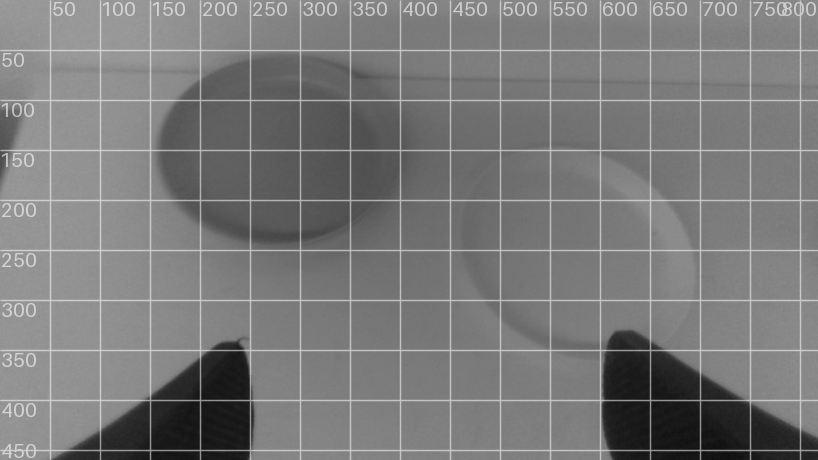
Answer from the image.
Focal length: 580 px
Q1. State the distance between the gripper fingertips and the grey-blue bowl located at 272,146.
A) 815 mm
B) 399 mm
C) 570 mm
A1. B

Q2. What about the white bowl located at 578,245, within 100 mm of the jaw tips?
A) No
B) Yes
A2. A

